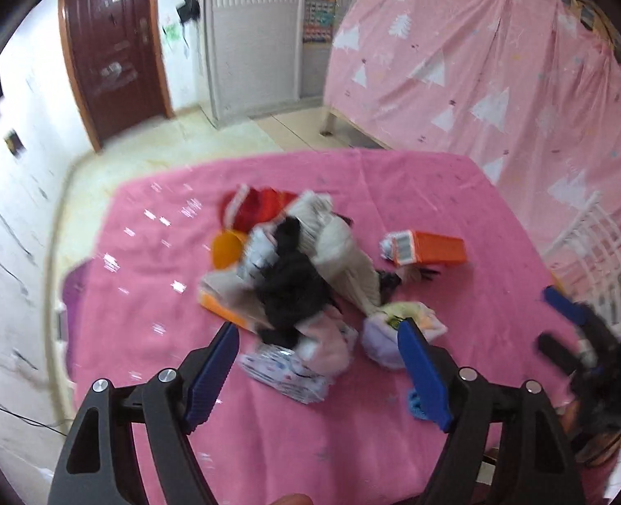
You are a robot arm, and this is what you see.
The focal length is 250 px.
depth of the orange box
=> 179 millimetres
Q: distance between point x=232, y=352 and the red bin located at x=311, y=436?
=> no red bin in this image
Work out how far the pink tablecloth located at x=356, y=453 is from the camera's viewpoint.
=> 134 millimetres
